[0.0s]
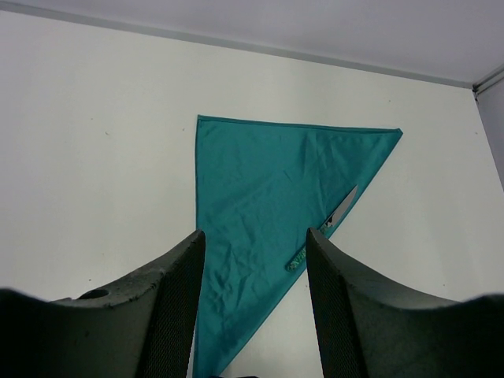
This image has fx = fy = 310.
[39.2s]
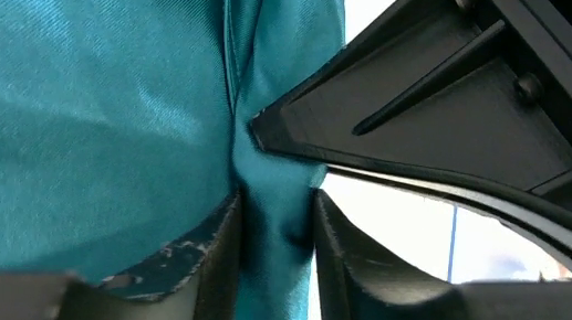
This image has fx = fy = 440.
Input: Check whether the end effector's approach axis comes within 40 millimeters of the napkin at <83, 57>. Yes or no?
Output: No
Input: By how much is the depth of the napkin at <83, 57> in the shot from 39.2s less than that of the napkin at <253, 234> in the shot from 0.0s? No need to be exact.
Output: 438 millimeters
